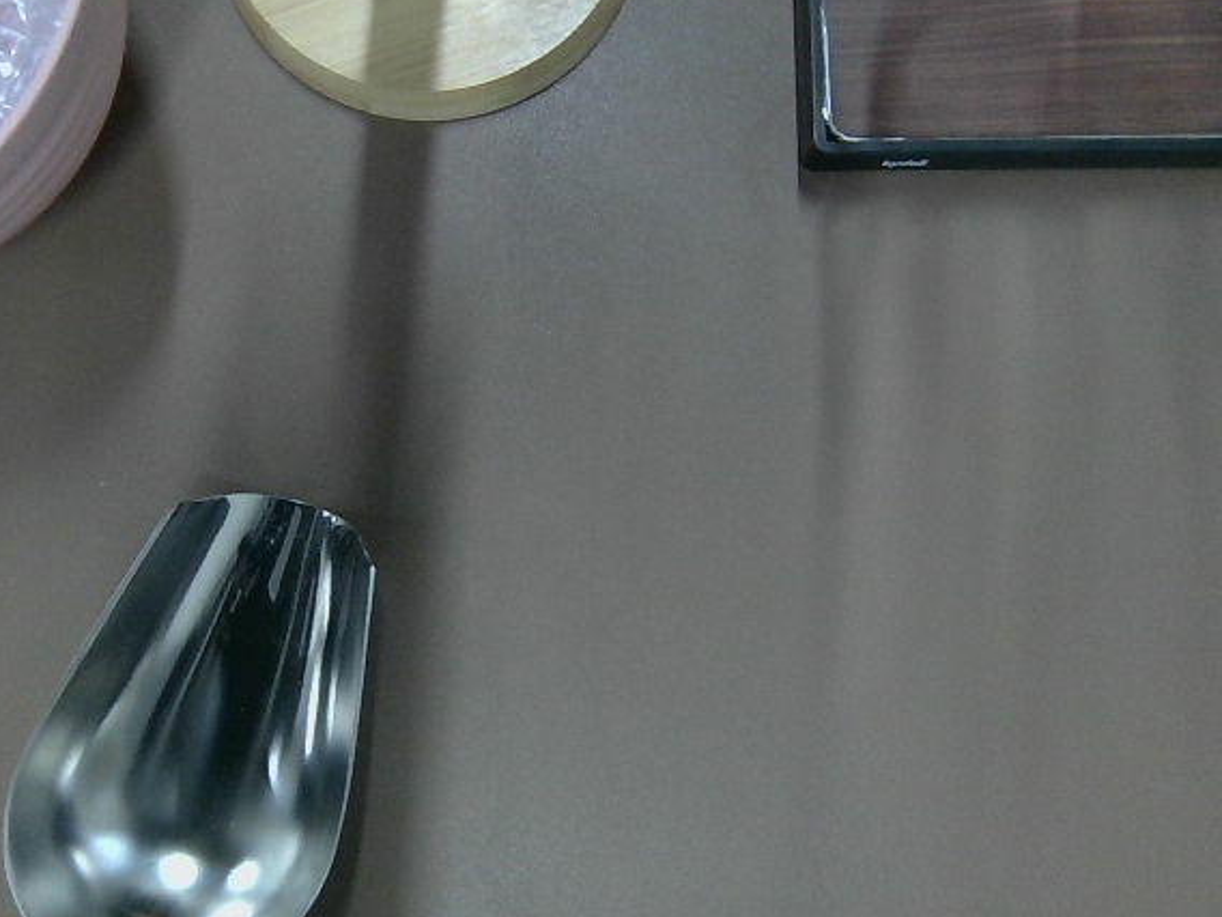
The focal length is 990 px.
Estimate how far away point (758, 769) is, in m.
0.334
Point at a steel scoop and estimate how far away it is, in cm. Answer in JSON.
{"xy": [201, 741], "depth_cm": 30.6}
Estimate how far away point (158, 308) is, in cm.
34.4
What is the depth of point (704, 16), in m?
0.354
